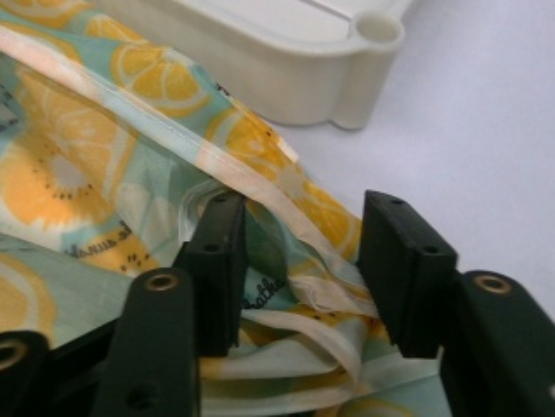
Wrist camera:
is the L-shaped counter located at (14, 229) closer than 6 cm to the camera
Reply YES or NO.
not in frame
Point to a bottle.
no bottle visible
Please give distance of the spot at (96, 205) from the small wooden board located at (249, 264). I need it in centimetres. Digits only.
not in this picture
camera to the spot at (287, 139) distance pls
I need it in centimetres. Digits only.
13.4
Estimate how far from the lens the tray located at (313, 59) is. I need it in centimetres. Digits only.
10.5
